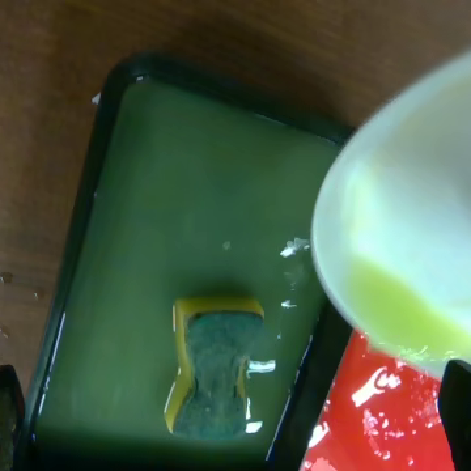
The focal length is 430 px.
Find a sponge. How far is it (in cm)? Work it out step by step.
Pixel: (216, 321)
Edges: (208, 439), (219, 298)
Apparent size = sqrt((219 - 208)^2 + (439 - 298)^2) = 141 px
Real size ≈ 9.6 cm
Distance = focal length * real size / apparent size = 430 * 9.6 / 141 = 29.3 cm
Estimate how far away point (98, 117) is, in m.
0.243
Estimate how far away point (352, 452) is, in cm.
35.1
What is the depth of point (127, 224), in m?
0.265
